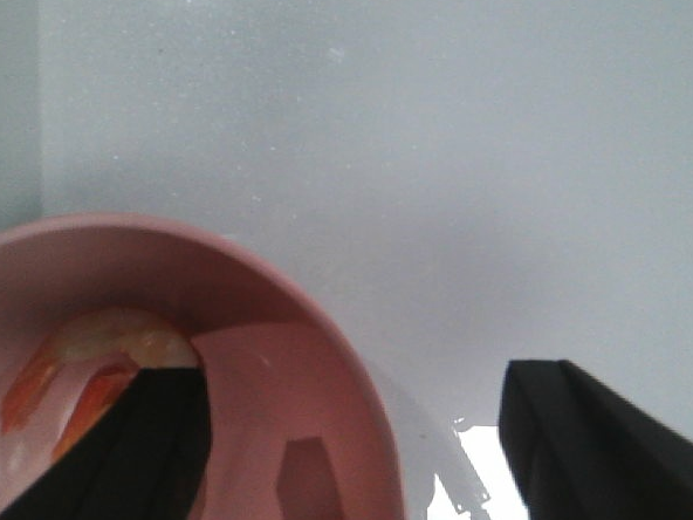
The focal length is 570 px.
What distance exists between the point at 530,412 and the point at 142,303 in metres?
0.116

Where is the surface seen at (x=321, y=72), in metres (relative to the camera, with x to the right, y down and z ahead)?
(-0.008, -0.061, 0.188)

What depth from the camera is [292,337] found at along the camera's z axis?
0.166 meters

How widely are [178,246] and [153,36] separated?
91mm

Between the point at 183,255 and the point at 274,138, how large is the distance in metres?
0.061

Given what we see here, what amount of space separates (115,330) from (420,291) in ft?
0.305

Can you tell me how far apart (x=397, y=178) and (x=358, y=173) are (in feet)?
0.041

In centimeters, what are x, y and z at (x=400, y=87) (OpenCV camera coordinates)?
(1.8, -5.6, 18.6)

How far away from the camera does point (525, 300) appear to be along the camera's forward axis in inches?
7.20

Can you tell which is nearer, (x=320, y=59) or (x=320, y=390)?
(x=320, y=390)

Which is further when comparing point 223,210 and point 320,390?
point 223,210

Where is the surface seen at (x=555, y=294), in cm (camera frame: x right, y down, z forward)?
(6.6, 1.1, 18.2)

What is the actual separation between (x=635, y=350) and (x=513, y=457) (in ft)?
0.340

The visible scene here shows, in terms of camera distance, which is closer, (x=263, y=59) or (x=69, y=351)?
(x=69, y=351)

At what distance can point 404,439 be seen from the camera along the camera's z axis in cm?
18.4

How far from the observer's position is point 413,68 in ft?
0.611

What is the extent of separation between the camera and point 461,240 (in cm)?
18.4

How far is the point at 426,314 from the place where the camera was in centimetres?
18.4

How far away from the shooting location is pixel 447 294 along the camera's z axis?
0.184 m

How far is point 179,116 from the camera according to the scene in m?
0.189

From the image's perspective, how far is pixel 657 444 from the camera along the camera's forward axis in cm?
7.4
